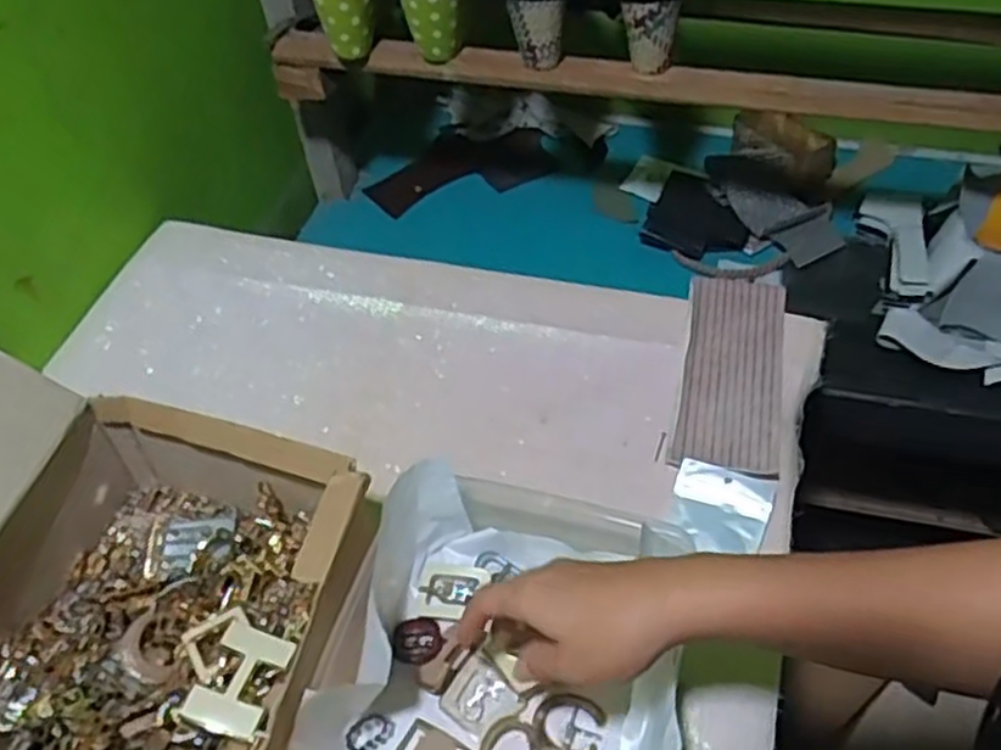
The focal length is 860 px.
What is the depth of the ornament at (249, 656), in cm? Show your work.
Opposite edges: (241, 610), (188, 723)
Real size ≈ 7.0 cm
Apparent size = √((241 - 188)² + (723 - 610)²) = 125 px
Depth = focal length · real size / apparent size = 860 · 7.0 / 125 = 48.2 cm
